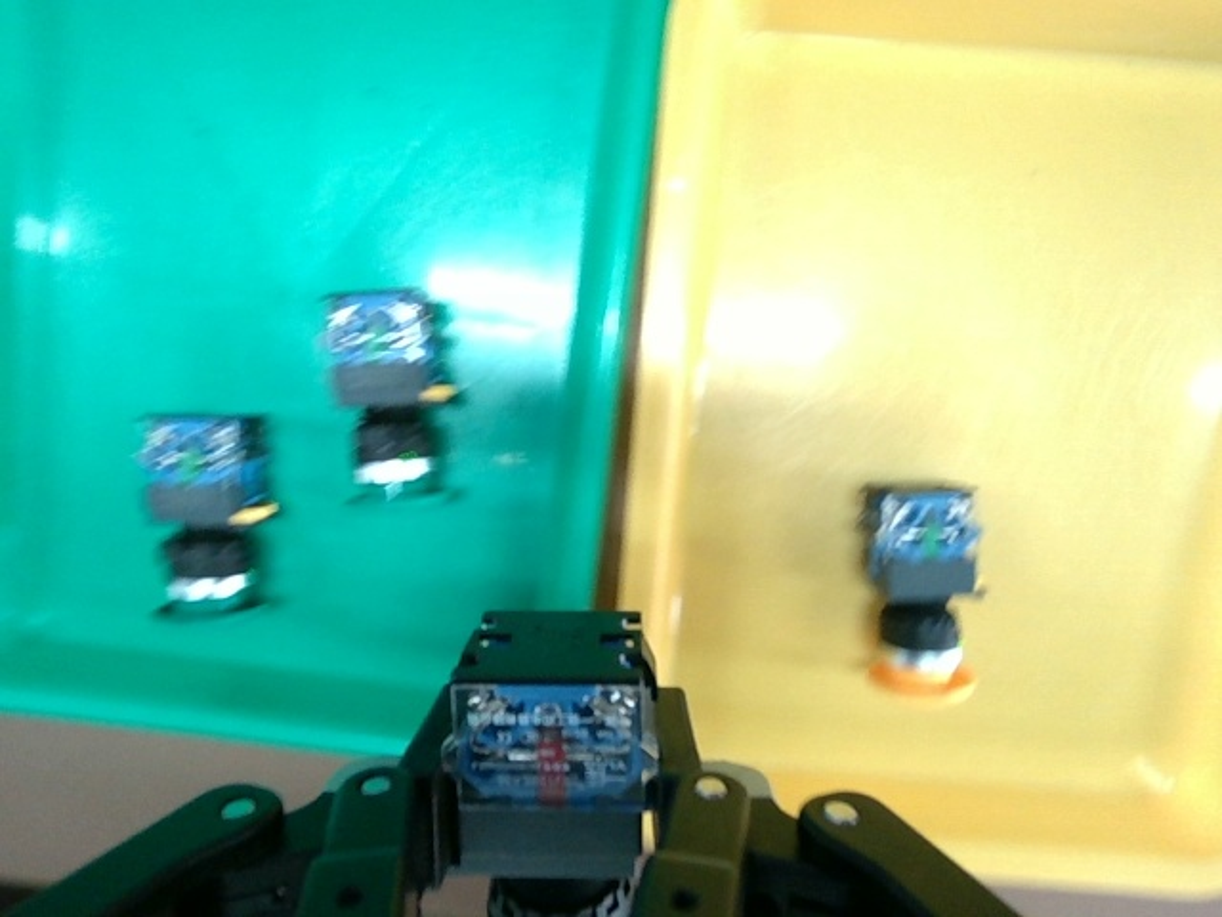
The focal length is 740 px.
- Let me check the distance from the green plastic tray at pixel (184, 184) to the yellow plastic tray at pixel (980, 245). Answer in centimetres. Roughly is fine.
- around 30 centimeters
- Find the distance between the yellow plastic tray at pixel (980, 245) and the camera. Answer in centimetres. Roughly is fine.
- around 28 centimeters
